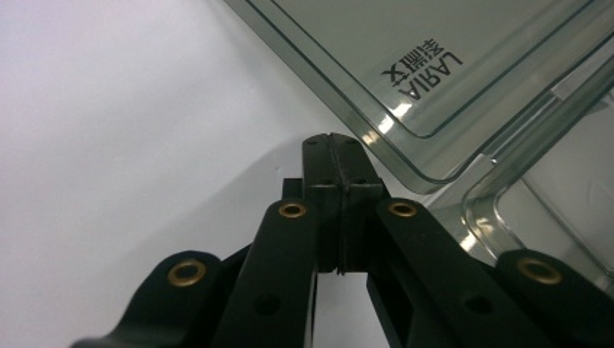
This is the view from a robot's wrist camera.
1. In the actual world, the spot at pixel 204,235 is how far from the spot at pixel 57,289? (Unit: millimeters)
45 millimetres
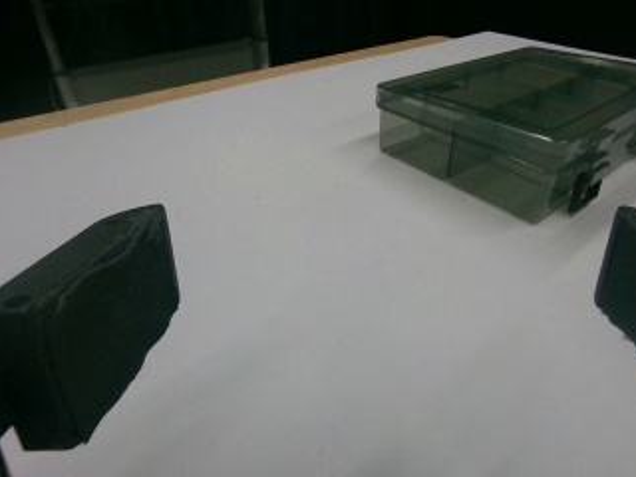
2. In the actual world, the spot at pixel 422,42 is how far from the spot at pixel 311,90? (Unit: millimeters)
345 millimetres
